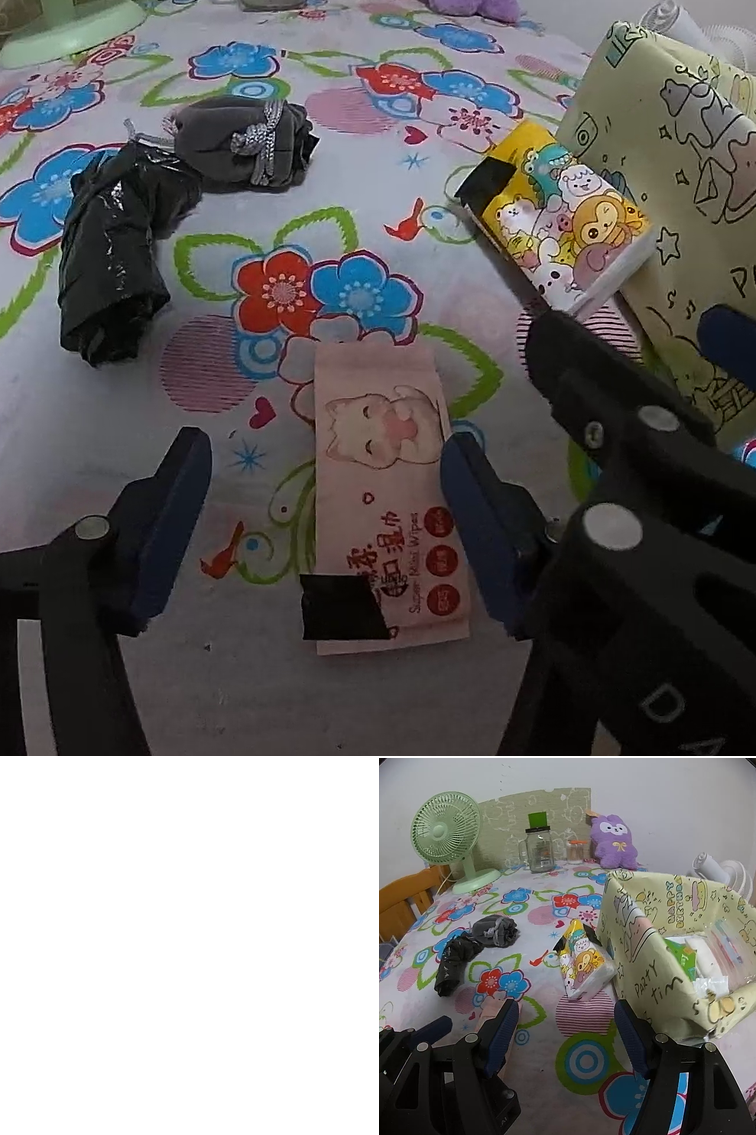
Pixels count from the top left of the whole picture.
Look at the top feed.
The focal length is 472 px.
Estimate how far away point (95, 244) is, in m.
0.143
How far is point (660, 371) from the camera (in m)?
0.151
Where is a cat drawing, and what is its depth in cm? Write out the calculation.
Position in the image: (374, 429)
Edge pixels: (332, 434), (440, 422)
Apparent size = sqrt((440 - 332)**2 + (434 - 422)**2) = 109 px
True size ~ 3.1 cm
Depth = focal length * true size / apparent size = 472 * 3.1 / 109 = 13.4 cm
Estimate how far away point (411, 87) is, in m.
0.286
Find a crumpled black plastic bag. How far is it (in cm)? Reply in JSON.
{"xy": [112, 256], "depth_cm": 14.2}
